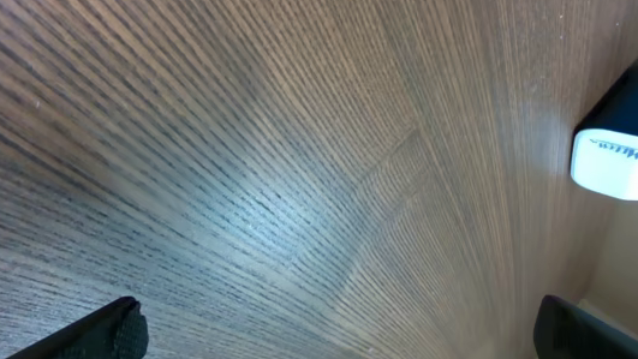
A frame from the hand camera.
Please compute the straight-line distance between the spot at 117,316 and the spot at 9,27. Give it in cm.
6.2 centimeters
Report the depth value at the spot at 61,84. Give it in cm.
8.8 centimeters
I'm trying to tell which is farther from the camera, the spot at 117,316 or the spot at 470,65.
the spot at 470,65
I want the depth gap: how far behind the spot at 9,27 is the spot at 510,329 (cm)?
42.8 centimeters
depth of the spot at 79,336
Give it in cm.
7.6 centimeters
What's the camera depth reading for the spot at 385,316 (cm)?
24.6 centimeters
